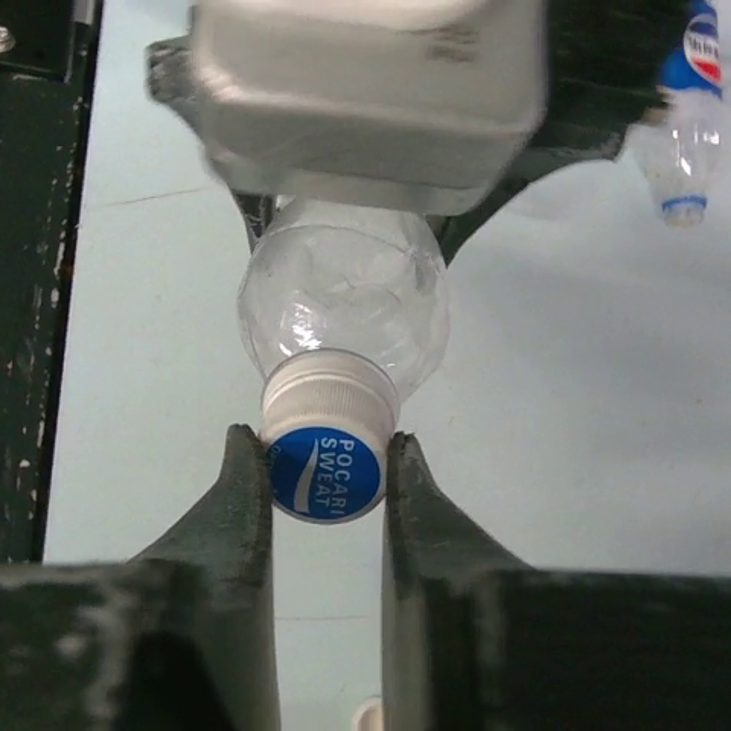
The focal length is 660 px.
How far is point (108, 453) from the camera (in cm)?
37.1
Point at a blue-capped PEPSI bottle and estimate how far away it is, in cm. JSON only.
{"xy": [675, 143], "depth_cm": 49.5}
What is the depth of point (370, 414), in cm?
13.4
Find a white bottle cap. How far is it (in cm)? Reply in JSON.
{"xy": [329, 404], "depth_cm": 13.1}
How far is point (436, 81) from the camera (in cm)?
7.2
